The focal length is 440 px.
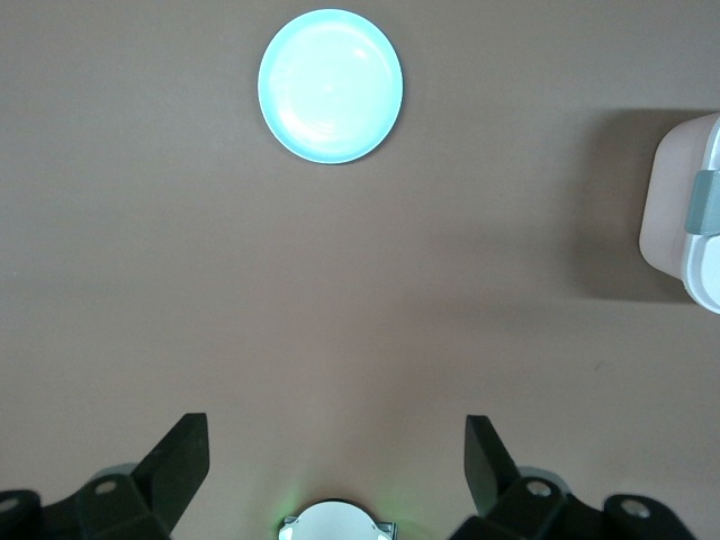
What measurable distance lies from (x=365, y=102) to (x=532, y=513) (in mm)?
549

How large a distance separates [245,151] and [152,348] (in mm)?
335

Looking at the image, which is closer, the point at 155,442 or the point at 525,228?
the point at 525,228

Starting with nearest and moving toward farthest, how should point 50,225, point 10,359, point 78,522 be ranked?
point 78,522, point 50,225, point 10,359

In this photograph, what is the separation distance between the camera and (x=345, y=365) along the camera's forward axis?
66.2 centimetres

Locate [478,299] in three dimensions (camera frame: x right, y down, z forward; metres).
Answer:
(0.167, 0.036, 0.631)

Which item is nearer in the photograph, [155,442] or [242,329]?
[242,329]

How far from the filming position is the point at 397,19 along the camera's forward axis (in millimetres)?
549

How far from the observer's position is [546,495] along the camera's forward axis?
101 mm

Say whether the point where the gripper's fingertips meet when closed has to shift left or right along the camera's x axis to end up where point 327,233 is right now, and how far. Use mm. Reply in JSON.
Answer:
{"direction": "left", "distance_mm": 40}

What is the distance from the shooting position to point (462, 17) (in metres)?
0.55

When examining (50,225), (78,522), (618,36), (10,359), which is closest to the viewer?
(78,522)

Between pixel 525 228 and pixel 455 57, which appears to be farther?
pixel 525 228

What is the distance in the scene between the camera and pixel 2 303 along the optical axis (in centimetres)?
66.0

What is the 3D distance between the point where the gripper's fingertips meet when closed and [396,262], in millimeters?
469

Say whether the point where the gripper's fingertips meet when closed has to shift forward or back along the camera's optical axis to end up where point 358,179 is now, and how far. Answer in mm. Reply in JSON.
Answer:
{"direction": "forward", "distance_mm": 433}

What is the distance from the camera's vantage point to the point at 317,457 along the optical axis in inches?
27.67

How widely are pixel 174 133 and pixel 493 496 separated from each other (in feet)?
2.01

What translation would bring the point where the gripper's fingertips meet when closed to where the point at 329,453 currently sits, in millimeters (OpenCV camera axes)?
(-45, 226, 536)

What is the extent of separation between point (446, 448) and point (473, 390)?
0.354ft

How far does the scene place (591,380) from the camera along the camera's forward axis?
65.4cm

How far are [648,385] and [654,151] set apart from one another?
0.34 m

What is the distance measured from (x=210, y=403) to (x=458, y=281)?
0.43 metres

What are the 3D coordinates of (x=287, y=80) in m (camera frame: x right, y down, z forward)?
(-0.099, -0.252, 0.563)

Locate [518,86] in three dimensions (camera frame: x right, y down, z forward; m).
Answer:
(0.200, -0.245, 0.562)

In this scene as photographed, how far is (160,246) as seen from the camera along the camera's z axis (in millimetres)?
630

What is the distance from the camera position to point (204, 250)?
2.063 feet
